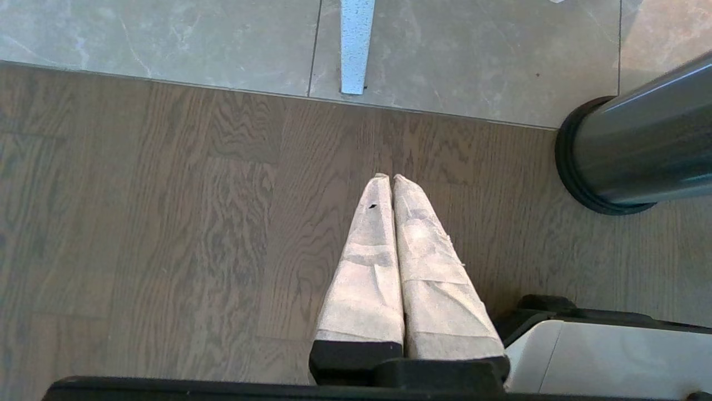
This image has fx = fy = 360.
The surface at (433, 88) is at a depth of 0.710 m.
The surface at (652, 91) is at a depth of 0.518 m.
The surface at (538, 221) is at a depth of 0.692 m.
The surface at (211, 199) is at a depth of 0.663 m.
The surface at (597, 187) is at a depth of 0.652 m.
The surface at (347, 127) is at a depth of 0.693 m.
